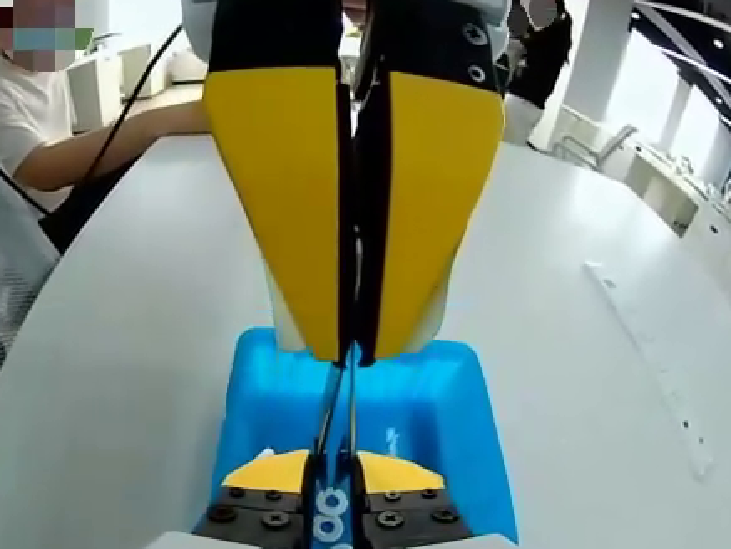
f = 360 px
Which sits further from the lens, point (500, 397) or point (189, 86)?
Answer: Point (189, 86).
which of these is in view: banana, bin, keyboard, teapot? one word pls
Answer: Bin
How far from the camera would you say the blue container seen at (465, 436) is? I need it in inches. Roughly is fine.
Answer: 6in.
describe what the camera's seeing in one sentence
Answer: Yellow and black gripper jaws are over a blue plastic bin on a white table, with people and office furniture in the background.
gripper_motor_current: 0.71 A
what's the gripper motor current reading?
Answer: The gripper motor current is 0.71 A.
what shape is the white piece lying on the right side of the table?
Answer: Long, thin, straight strip
